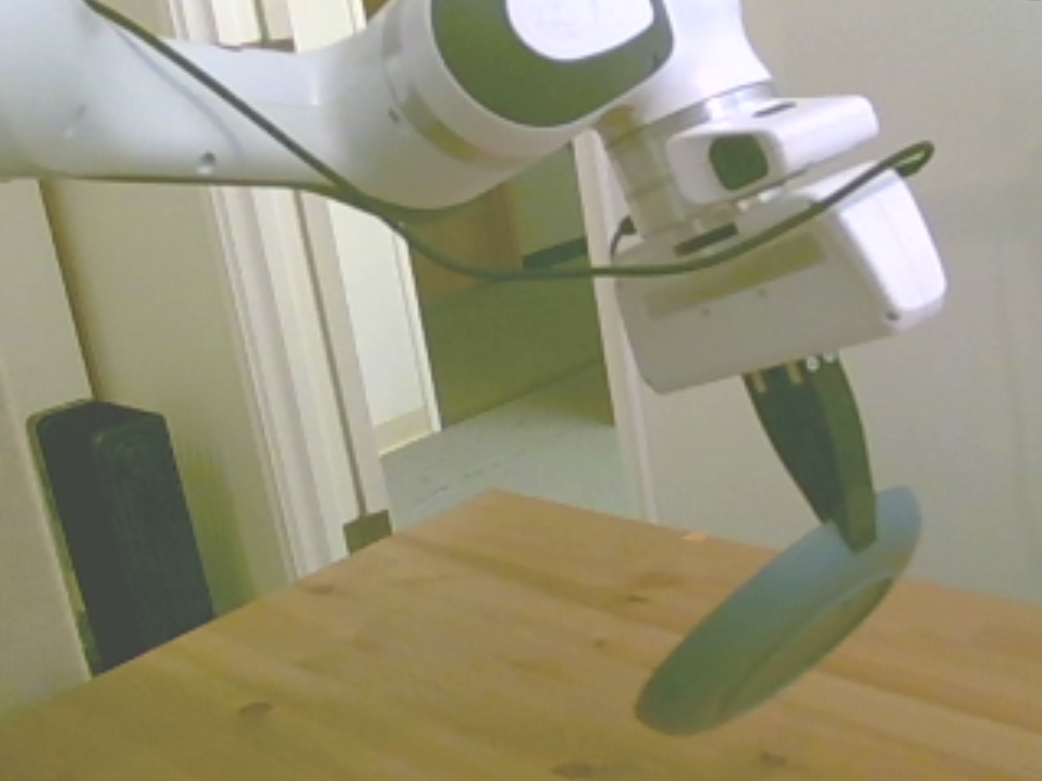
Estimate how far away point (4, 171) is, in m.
0.452
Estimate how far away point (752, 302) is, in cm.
60.0
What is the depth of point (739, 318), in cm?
61.1
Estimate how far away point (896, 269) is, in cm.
53.4
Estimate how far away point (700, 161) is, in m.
0.565
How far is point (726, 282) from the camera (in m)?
0.613
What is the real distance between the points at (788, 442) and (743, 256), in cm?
9.7
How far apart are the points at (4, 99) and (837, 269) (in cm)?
32.0
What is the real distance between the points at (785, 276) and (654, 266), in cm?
9.3
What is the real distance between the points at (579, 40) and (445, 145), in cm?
7.6
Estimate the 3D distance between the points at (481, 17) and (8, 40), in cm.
16.9
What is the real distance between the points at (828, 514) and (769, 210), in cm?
16.0
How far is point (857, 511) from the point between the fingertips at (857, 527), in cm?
1.5
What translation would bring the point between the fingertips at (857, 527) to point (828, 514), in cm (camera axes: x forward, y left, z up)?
-0.5, 1.5, 0.7
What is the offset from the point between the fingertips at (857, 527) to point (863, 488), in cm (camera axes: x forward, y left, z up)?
-0.9, -0.2, 2.0
